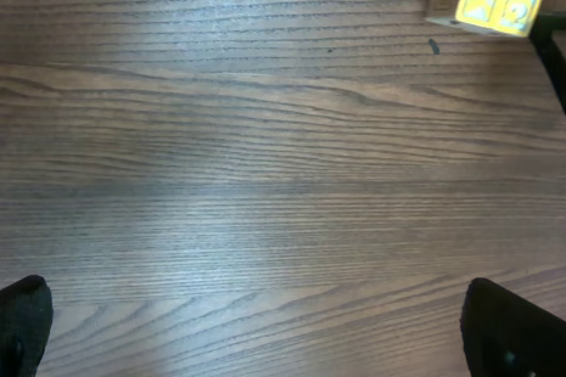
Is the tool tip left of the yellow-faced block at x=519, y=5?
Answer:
yes
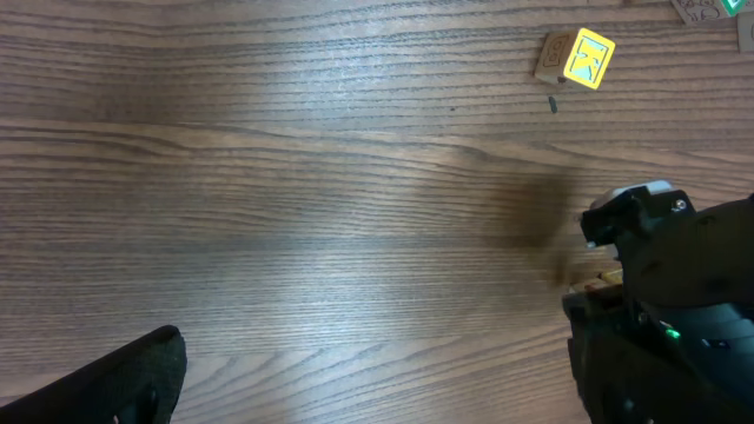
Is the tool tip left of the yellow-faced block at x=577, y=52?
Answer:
yes
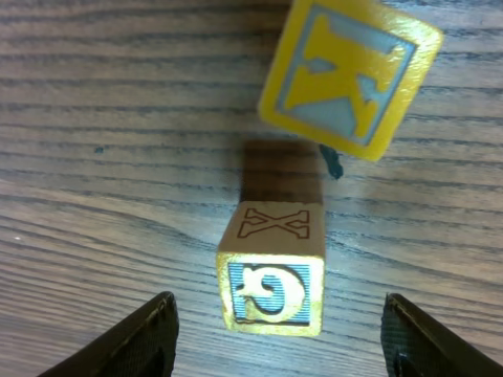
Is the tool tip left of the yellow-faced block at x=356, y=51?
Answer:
yes
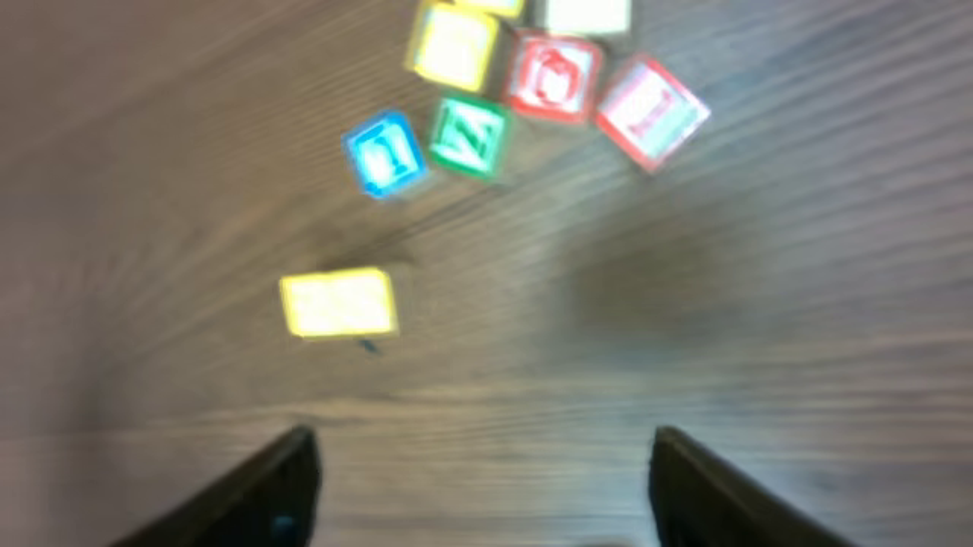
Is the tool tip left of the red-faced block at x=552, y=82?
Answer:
yes
